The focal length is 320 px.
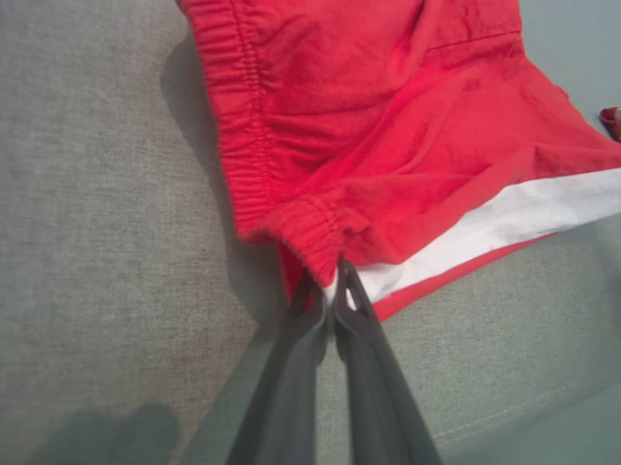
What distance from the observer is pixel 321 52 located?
0.121 meters

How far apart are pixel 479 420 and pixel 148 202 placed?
0.632 ft

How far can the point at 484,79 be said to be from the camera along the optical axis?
0.212 meters

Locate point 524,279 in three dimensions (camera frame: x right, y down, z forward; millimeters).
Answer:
(147, 33, 204)

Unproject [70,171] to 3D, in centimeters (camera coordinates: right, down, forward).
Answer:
(-7.9, -2.0, 10.9)

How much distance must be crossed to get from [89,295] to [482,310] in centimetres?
19.2

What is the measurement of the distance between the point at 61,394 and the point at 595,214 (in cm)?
28.0

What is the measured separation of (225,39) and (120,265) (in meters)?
0.084

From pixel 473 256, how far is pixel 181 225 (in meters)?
0.150

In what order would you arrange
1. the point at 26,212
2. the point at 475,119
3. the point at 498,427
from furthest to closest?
the point at 475,119 > the point at 498,427 > the point at 26,212

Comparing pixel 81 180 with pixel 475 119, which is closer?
pixel 81 180

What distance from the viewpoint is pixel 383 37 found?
0.461 ft

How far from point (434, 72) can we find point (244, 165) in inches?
5.61

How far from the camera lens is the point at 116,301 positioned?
0.342ft

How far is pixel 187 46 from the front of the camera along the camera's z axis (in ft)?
0.483

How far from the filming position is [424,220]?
14.2 centimetres

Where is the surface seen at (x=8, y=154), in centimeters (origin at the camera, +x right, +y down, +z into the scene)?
(-9.5, -2.5, 10.3)

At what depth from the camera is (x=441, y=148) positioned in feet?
0.574

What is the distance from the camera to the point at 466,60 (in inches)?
8.01

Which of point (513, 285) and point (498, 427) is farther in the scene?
point (513, 285)

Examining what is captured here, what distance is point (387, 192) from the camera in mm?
136

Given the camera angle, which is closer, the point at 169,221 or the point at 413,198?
the point at 169,221

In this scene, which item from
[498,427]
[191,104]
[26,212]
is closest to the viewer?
[26,212]
